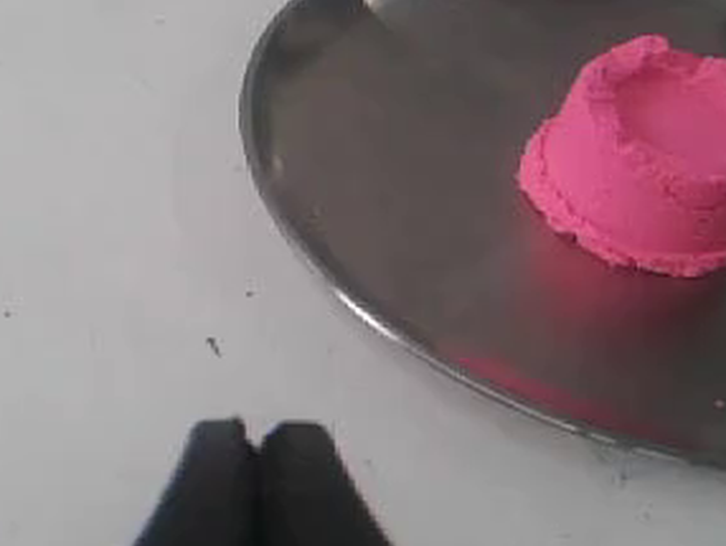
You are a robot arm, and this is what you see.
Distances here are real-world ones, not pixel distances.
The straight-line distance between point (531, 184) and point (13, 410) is 171mm.
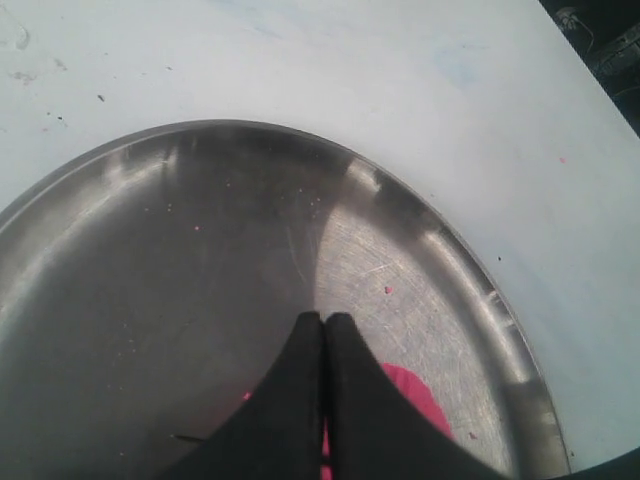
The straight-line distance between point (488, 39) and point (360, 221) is 317mm.
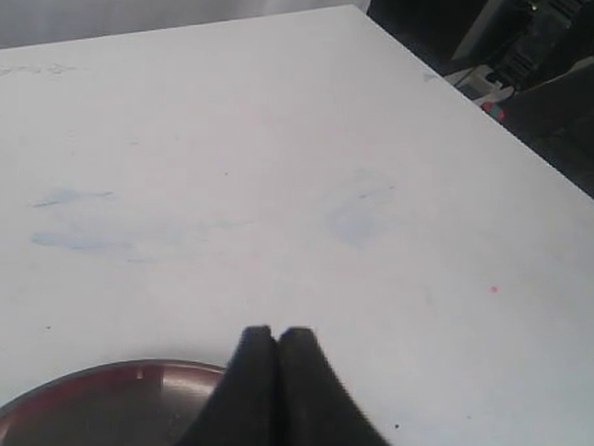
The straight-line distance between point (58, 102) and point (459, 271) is 359mm.
